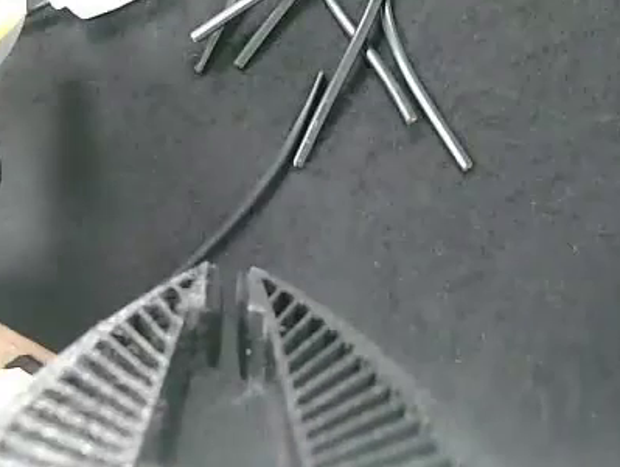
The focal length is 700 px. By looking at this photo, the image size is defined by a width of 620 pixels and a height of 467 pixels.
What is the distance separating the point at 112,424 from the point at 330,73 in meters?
0.202

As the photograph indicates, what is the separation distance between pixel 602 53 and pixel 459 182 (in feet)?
0.217

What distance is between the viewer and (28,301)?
29.4 cm

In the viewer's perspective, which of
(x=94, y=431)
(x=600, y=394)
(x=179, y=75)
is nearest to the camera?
(x=94, y=431)

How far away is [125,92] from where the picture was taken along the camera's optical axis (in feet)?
0.946

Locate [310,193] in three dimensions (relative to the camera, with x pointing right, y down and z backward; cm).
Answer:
(0.0, -1.5, -27.0)

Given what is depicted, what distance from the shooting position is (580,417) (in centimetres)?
24.7

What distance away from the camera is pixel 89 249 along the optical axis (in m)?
0.289

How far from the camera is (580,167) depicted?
24.9 cm

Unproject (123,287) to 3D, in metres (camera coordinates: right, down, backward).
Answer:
(-0.075, 0.022, -0.285)

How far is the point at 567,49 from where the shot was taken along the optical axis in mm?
251

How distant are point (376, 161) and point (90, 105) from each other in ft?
0.407

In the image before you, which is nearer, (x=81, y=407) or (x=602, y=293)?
(x=81, y=407)

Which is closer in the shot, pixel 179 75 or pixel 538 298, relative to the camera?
pixel 538 298

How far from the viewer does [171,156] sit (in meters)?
0.283

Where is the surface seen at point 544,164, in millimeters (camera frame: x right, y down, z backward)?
(82, -25, -252)

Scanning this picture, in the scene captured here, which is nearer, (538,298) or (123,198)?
(538,298)

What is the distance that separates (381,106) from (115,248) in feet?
0.398

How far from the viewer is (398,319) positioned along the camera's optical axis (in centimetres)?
26.1

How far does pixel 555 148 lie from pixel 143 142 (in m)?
0.158

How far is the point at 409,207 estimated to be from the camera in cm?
26.1

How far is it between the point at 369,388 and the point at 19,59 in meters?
0.263

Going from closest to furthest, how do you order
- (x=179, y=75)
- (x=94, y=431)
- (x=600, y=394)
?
(x=94, y=431), (x=600, y=394), (x=179, y=75)
